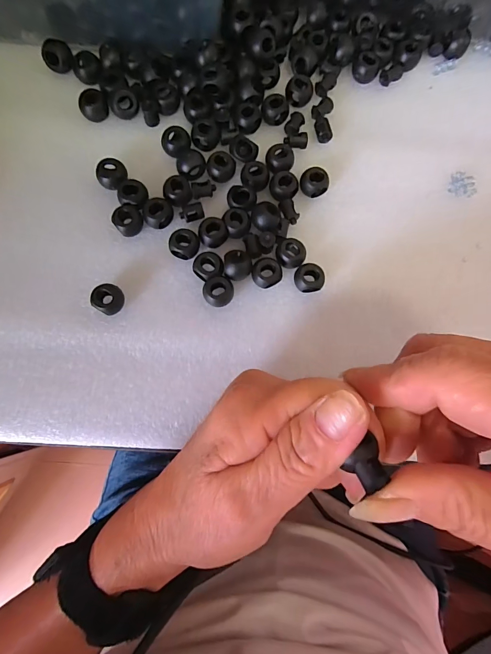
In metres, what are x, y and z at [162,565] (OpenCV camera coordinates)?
(-0.036, 0.103, 0.154)

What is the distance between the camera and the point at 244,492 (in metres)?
0.12

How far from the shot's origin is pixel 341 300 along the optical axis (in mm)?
217

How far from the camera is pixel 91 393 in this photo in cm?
20.0

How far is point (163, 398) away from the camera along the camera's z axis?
0.20 metres

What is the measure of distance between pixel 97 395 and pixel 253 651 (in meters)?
0.18

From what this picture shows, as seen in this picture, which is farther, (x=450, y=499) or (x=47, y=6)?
(x=47, y=6)

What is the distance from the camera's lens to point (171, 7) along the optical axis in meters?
0.21

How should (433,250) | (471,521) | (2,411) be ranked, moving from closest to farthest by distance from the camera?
(471,521), (2,411), (433,250)

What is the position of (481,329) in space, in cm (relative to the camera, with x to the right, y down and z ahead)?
(14.5, 0.2, 21.9)

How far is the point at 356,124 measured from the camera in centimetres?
23.9

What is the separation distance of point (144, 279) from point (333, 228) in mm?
122

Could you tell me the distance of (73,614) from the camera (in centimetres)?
16.3

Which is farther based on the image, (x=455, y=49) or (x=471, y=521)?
(x=455, y=49)

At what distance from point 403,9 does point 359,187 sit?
0.440 feet

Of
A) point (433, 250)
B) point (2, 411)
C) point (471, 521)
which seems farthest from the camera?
point (433, 250)

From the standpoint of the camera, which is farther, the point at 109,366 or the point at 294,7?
the point at 294,7

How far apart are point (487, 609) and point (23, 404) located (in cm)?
74.0

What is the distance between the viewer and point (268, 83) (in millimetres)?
240

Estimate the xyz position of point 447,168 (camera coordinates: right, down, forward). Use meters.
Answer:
(0.134, -0.105, 0.237)

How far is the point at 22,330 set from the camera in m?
0.20

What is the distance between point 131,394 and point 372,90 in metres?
0.26

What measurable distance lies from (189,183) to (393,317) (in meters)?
0.15
